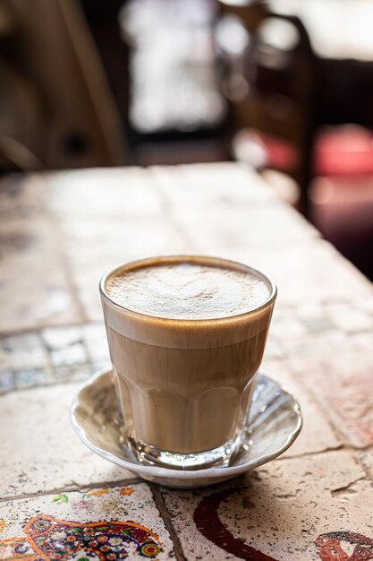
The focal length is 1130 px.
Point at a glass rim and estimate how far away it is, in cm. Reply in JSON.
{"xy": [187, 259], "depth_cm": 60.6}
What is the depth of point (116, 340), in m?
0.554
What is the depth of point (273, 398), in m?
0.607
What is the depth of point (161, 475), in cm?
53.1
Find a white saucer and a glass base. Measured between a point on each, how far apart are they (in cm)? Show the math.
White saucer: at (253, 453), depth ~ 57.0 cm
Glass base: at (184, 458), depth ~ 56.1 cm
Difference in the image plane ~ 3.5 cm
Depth difference = 57.0 - 56.1 = 0.9 cm
Distance = sqrt(difference in the image plane**2 + depth difference**2) = sqrt(3.5**2 + 0.9**2) = 3.6 cm
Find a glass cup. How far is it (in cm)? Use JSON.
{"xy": [184, 374], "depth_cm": 54.0}
